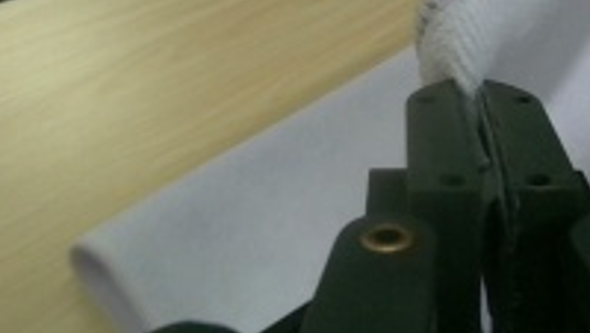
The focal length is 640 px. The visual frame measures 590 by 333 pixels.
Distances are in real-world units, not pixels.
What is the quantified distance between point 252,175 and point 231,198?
0.02 metres

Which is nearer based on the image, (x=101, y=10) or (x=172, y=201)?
(x=172, y=201)

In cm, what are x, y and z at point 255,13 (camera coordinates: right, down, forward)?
(-2.7, -11.0, 45.7)

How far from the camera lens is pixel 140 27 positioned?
1.425 ft

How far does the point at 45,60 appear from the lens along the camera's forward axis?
40.5 centimetres

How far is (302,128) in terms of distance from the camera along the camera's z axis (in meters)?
0.37

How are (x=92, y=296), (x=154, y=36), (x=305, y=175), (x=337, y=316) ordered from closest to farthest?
(x=337, y=316) < (x=92, y=296) < (x=305, y=175) < (x=154, y=36)

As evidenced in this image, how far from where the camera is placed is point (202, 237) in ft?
1.04

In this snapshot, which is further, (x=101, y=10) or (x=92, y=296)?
(x=101, y=10)

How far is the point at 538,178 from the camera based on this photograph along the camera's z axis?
7.6 cm

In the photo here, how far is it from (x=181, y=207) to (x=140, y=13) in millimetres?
177

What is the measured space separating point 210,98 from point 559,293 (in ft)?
1.09

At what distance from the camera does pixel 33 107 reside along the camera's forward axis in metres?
0.38

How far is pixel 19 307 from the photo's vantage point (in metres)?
0.30

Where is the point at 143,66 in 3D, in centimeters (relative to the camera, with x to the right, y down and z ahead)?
(-9.1, -6.2, 40.7)

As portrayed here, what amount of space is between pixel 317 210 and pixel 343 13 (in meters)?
0.19

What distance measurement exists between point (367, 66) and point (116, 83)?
0.16 m

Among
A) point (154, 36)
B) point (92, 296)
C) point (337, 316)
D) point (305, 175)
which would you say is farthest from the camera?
point (154, 36)

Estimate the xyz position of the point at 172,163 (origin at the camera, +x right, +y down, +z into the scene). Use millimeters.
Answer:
(-63, -3, 357)

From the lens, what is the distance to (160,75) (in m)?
0.40

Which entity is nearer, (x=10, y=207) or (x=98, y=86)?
(x=10, y=207)

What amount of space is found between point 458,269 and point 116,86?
344 millimetres

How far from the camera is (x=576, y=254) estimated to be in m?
0.07
